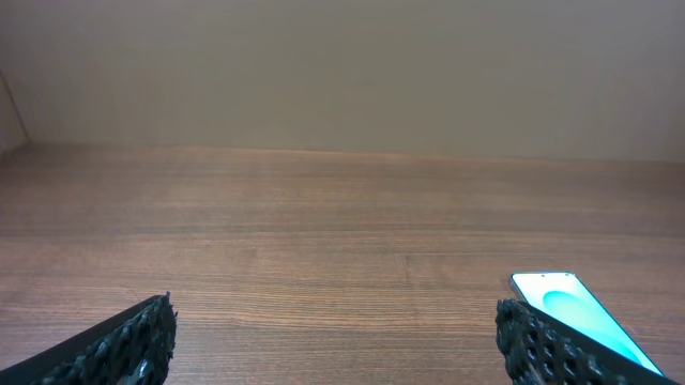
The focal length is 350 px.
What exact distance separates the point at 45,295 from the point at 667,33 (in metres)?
0.89

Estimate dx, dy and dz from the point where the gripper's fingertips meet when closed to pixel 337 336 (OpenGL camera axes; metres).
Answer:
(-0.004, -0.088, -0.198)

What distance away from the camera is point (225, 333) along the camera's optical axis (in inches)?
11.48

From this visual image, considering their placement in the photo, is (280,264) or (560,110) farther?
(560,110)

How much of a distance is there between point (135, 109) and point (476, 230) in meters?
0.59

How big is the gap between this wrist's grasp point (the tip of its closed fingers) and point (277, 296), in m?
0.25

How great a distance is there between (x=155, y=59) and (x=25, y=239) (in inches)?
12.66

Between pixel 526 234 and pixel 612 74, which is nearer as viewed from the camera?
pixel 526 234

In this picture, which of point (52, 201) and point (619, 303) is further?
point (52, 201)

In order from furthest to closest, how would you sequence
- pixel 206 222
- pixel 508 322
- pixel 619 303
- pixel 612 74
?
pixel 612 74
pixel 206 222
pixel 619 303
pixel 508 322

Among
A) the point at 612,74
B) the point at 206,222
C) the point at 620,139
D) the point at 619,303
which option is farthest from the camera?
the point at 620,139

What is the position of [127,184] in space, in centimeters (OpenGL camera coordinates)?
(-31.7, 1.3, -50.7)

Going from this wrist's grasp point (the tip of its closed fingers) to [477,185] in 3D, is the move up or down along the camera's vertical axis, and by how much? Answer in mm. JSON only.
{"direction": "up", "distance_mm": 46}

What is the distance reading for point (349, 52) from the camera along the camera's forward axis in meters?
0.55

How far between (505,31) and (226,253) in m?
0.52

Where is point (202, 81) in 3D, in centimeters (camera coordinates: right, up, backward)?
(-23.3, 18.6, -57.5)

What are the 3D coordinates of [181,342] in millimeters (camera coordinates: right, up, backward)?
(-132, -122, -282)

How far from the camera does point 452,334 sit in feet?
0.98

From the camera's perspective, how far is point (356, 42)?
0.54 meters

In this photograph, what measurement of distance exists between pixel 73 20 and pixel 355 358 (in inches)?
24.97

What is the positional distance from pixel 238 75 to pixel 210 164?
15.3 cm

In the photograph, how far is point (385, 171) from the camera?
0.57m

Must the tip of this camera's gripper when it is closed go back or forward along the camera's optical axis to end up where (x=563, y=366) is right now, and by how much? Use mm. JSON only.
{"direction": "back", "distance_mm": 23}

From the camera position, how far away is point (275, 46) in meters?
0.55

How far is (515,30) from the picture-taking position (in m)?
0.54

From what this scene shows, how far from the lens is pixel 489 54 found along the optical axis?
55.4 cm

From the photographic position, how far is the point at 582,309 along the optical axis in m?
0.32
